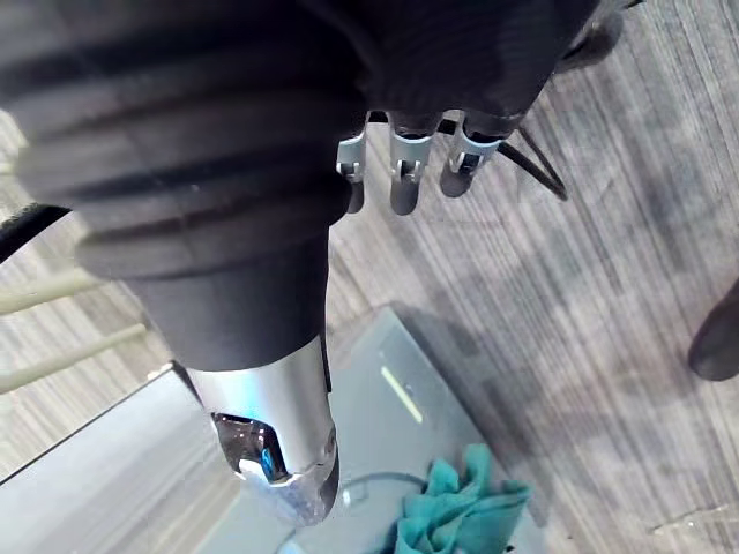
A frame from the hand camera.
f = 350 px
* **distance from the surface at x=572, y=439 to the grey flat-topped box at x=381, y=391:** 353 mm
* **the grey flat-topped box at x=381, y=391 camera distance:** 442 mm
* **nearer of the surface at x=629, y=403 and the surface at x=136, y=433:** the surface at x=629, y=403
